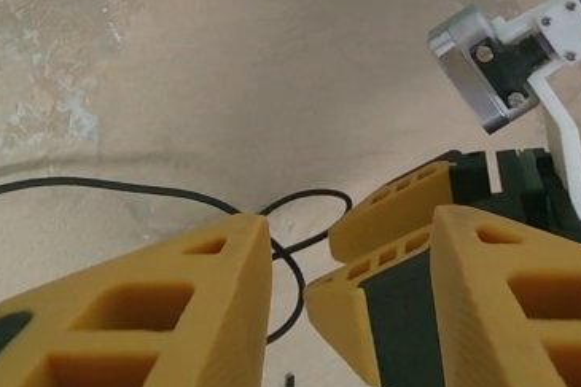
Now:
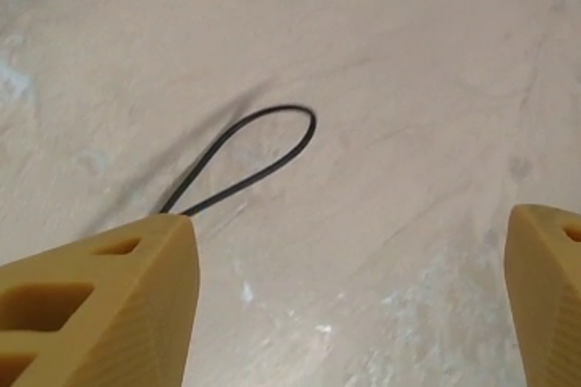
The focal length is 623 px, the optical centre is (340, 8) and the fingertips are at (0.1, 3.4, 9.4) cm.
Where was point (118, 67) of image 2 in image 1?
[171, 123]
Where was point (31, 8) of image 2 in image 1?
[108, 56]
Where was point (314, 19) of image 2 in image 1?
[337, 107]
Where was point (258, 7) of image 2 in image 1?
[293, 88]
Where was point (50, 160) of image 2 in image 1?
[102, 199]
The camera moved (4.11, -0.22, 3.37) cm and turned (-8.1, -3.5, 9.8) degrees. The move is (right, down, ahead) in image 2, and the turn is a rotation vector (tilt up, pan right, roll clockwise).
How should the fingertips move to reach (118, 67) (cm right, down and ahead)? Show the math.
Match in image 1: (171, 123)
Lens distortion: small
With the camera's turn undone = (171, 123) rotated by (8.1, 3.5, -9.8) degrees = (228, 56)
Disparity in x = 228 - 118 = 110 px
Pixels from centre = 228 - 340 = -112 px
Depth = (focal length * move right - pixels from centre * move ahead) / disparity = (623 * 4.11 - (-112) * 3.37) / 110 = (2560.53 - (-377.44)) / 110 = 2937.97 / 110 = 26.7 cm
Right of the camera = (x - centre x) * depth / focal length = (118 - 340) * 26.7 / 623 = -9.5 cm
Down from the camera = (y - centre y) * depth / focal length = (67 - 8) * 26.7 / 623 = 2.5 cm
Offset = (right, down, depth) - fingertips = (-9.5, 2.5, 26.7) - (0.1, 3.4, 9.4) = (-9.6, -0.9, 17.3) cm
Is that point where the fingertips would close? no
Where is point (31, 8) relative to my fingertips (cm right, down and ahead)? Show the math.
Match in image 1: (108, 56)
Lens distortion: small
With the camera's turn undone = (108, 56) rotated by (8.1, 3.5, -9.8) degrees = (155, 3)
Disparity in x = 155 - 31 = 124 px
Pixels from centre = 155 - 340 = -185 px
Depth = (focal length * move right - pixels from centre * move ahead) / disparity = (623 * 4.11 - (-185) * 3.37) / 124 = (2560.53 - (-623.45)) / 124 = 3183.98 / 124 = 25.7 cm
Right of the camera = (x - centre x) * depth / focal length = (31 - 340) * 25.7 / 623 = -12.7 cm
Down from the camera = (y - centre y) * depth / focal length = (8 - 8) * 25.7 / 623 = 0.0 cm
Offset = (right, down, depth) - fingertips = (-12.7, 0.0, 25.7) - (0.1, 3.4, 9.4) = (-12.8, -3.4, 16.3) cm
Is that point where the fingertips would close? no
